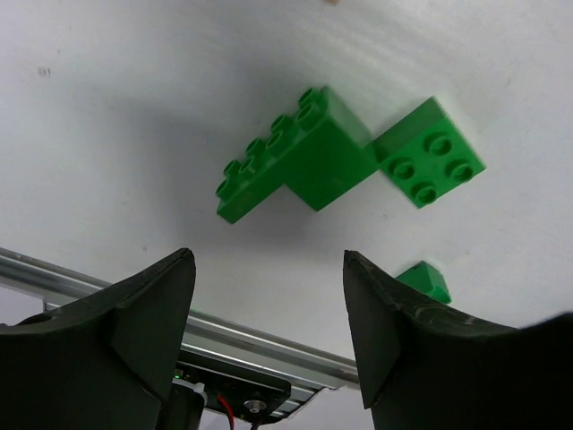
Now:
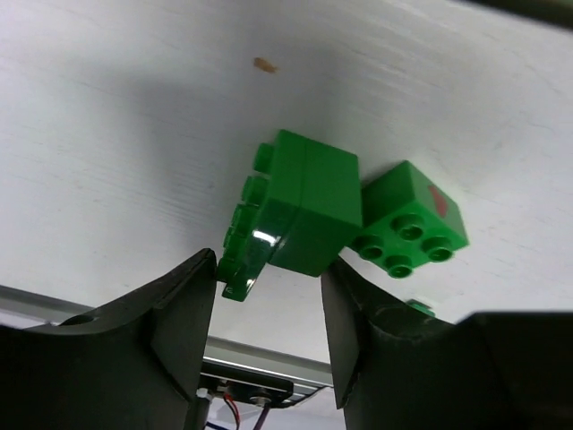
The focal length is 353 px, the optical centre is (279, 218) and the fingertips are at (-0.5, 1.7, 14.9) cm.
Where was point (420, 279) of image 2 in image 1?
[431, 233]
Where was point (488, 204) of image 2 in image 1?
[497, 145]
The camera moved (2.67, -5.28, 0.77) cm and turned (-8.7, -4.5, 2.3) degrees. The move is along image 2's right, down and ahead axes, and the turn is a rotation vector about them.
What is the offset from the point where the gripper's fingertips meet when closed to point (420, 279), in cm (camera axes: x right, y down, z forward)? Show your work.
In image 1: (431, 233)
Lens distortion: small
Corrected for the turn = (431, 233) rotated by (8.7, 4.5, -2.3) degrees = (466, 172)
Shift in y = 172 − 279 = -107 px
Pixels from centre = 172 − 218 = -46 px
Depth = (focal length × move down − pixels from centre × move ahead) ÷ shift = (353 × (-5.28) − (-46) × 0.77) ÷ (-107) = (-1863.84 − (-35.42)) ÷ (-107) = -1828.42 ÷ (-107) = 17.1 cm
Right of the camera = (x − centre x) × depth ÷ focal length = (420 − 279) × 17.1 ÷ 353 = 6.8 cm
Down from the camera = (y − centre y) × depth ÷ focal length = (279 − 218) × 17.1 ÷ 353 = 3.0 cm
Offset = (right, down, depth) − fingertips = (6.8, 3.0, 17.1) − (-0.5, 1.7, 14.9) = (7.3, 1.3, 2.2) cm
Between the fingers? no
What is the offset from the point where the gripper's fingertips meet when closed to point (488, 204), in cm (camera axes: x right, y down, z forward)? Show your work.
In image 1: (497, 145)
Lens distortion: small
Corrected for the turn = (497, 145) rotated by (8.7, 4.5, -2.3) degrees = (545, 71)
Shift in y = 71 − 204 = -133 px
Pixels from centre = 71 − 218 = -147 px
Depth = (focal length × move down − pixels from centre × move ahead) ÷ shift = (353 × (-5.28) − (-147) × 0.77) ÷ (-133) = (-1863.84 − (-113.19)) ÷ (-133) = -1750.65 ÷ (-133) = 13.2 cm
Right of the camera = (x − centre x) × depth ÷ focal length = (488 − 279) × 13.2 ÷ 353 = 7.8 cm
Down from the camera = (y − centre y) × depth ÷ focal length = (204 − 218) × 13.2 ÷ 353 = -0.5 cm
Offset = (right, down, depth) − fingertips = (7.8, -0.5, 13.2) − (-0.5, 1.7, 14.9) = (8.3, -2.2, -1.7) cm
Between the fingers? no
